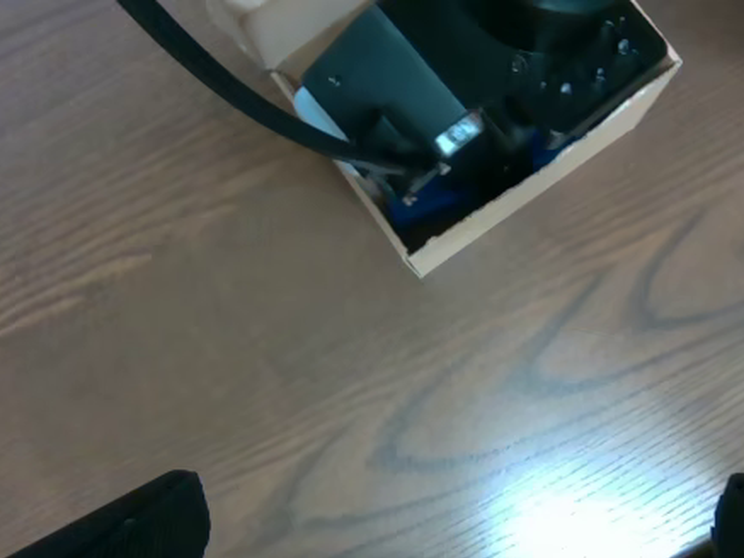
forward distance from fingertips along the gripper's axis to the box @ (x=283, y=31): 11.1 inches
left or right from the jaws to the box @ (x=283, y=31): left
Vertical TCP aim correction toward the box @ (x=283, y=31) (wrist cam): up
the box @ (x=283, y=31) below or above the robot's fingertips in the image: above
